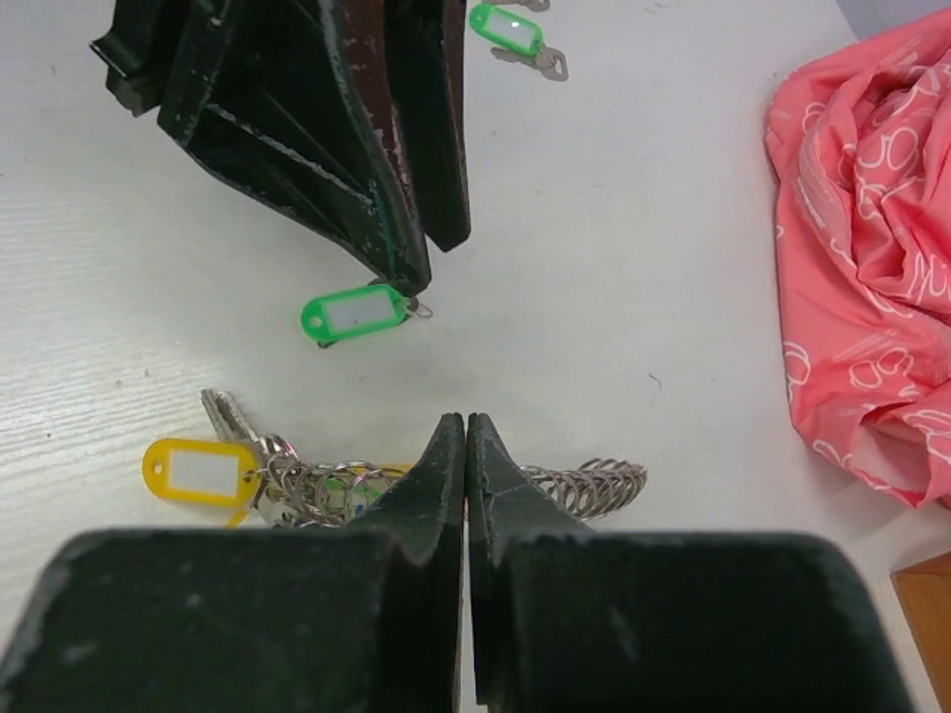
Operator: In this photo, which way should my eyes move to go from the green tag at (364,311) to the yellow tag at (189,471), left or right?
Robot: left
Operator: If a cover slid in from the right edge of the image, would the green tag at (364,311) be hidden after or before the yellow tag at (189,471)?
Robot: before
